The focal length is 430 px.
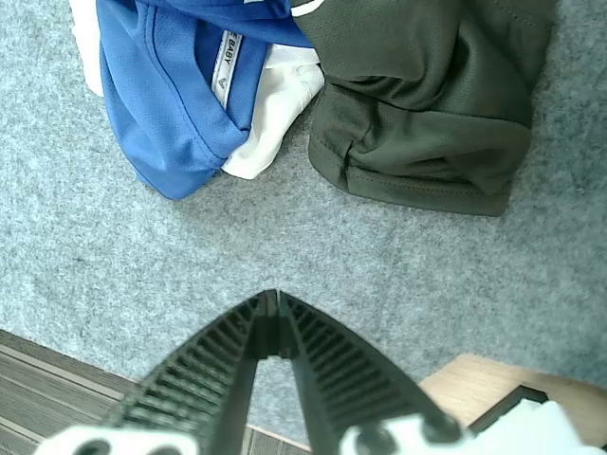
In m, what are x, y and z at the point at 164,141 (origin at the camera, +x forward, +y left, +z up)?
(0.228, 0.073, 0.046)

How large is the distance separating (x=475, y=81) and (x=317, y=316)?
0.435 ft

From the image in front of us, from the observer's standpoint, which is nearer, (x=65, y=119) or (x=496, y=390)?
(x=496, y=390)

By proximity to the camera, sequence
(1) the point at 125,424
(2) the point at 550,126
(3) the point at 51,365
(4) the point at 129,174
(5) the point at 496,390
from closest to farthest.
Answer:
(1) the point at 125,424 → (2) the point at 550,126 → (5) the point at 496,390 → (4) the point at 129,174 → (3) the point at 51,365

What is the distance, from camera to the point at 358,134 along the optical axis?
231mm

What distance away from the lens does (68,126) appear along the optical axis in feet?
0.99

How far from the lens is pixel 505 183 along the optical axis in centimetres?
21.4

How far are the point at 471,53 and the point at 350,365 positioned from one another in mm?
150

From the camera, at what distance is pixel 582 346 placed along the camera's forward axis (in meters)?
0.22

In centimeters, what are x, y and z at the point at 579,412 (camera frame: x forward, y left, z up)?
(23.0, -14.9, -9.9)

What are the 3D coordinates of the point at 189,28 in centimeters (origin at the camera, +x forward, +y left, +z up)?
(20.6, 5.4, 9.6)

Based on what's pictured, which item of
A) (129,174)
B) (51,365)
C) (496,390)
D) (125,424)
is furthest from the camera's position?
(51,365)

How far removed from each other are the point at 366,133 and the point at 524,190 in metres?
0.09

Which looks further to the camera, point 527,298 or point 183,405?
point 527,298

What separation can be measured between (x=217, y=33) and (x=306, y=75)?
5.1cm

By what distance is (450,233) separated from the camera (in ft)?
0.77

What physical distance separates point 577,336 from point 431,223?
93mm

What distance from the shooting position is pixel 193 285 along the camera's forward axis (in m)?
0.28

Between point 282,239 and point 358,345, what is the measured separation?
0.17 m

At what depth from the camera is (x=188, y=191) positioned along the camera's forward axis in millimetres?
253

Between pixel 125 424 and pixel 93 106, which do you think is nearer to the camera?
pixel 125 424

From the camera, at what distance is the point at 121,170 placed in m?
0.29

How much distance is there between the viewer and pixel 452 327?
240mm
